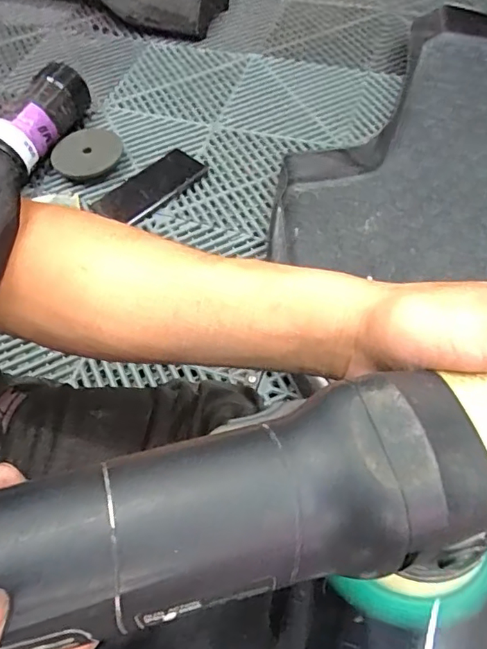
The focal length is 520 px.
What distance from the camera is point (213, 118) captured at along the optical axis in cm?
80.8

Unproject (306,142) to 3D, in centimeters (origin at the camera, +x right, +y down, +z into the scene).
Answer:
(9.3, -26.7, 75.8)

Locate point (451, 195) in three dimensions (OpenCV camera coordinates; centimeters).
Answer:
(27.8, -17.3, 69.3)

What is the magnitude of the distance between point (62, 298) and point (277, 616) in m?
0.21

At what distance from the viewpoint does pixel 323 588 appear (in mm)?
270

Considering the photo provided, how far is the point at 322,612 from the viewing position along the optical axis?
0.27 meters

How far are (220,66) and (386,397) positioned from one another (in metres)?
0.83

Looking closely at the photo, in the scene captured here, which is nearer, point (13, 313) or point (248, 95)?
point (13, 313)

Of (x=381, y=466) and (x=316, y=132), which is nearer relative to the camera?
(x=381, y=466)

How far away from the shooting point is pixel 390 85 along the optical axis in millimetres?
810

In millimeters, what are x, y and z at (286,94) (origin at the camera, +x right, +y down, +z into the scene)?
(70, -371, 833)

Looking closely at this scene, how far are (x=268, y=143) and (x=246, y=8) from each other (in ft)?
1.29

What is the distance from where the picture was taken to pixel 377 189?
2.285 feet

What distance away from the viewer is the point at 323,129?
771mm

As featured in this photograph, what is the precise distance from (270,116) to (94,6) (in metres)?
0.46

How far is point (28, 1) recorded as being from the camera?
3.363 feet

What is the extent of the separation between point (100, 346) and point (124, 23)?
87.2 centimetres

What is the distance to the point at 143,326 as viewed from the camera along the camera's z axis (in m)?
0.28

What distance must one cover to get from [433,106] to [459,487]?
0.76 m

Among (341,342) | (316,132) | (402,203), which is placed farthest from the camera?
(316,132)

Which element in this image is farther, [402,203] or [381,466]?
[402,203]

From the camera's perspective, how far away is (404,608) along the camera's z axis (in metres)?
0.26

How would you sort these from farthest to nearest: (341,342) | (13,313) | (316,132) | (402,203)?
1. (316,132)
2. (402,203)
3. (13,313)
4. (341,342)
